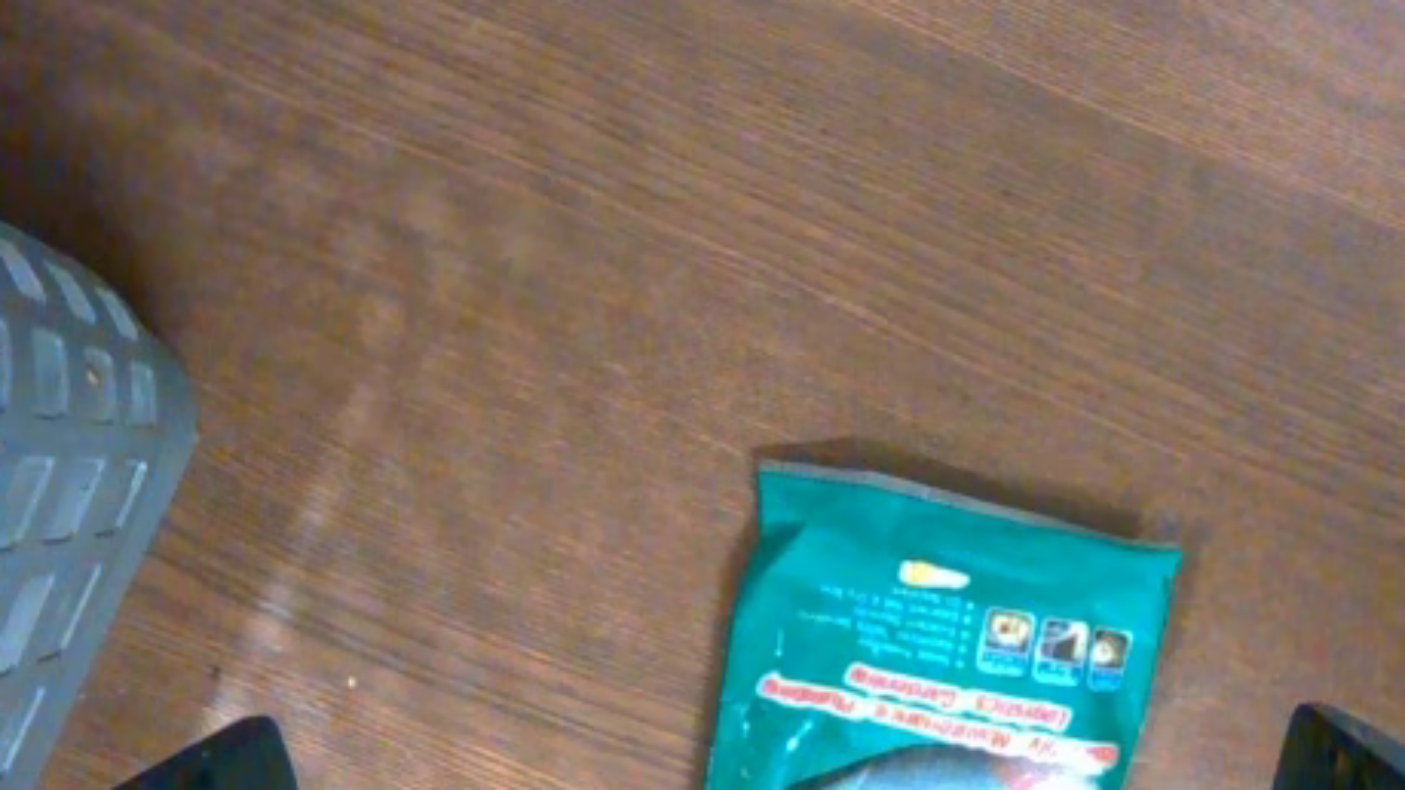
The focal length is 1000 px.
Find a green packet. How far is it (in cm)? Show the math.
Position in the image: (950, 620)
Opposite edges: (720, 708), (1120, 782)
Span in the image = √((1120 - 720)² + (782 - 708)²) = 407 px
Real span ≈ 12.9 cm
Distance = focal length · real span / span in the image = 1000 · 12.9 / 407 = 31.7 cm
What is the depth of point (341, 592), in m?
0.327
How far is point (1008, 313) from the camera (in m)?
0.347
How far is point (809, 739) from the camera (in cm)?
31.6
